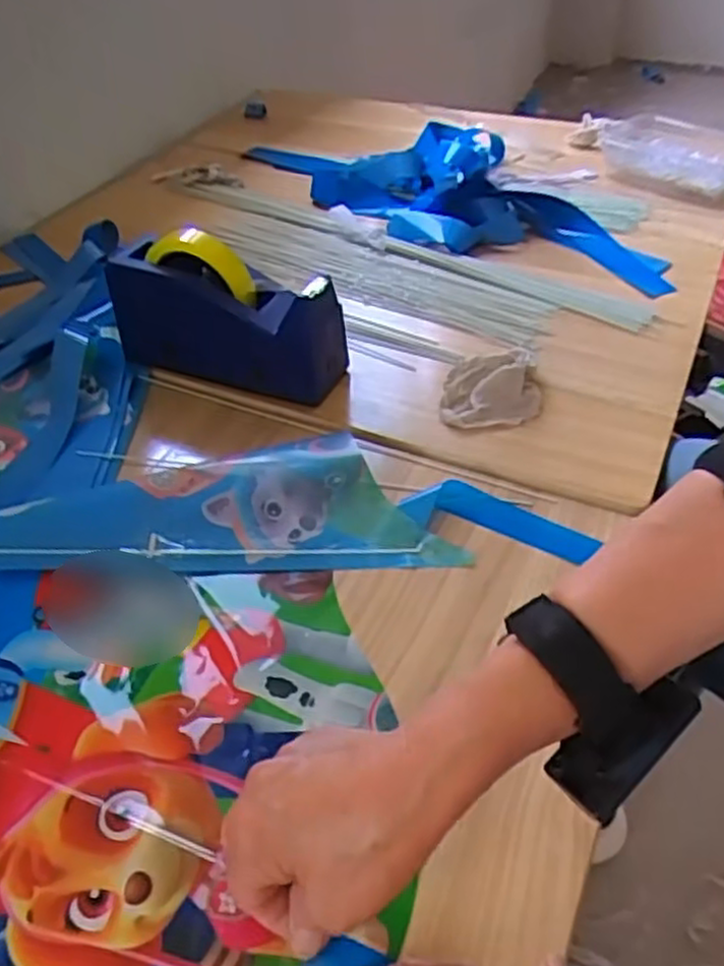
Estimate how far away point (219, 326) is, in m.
0.613
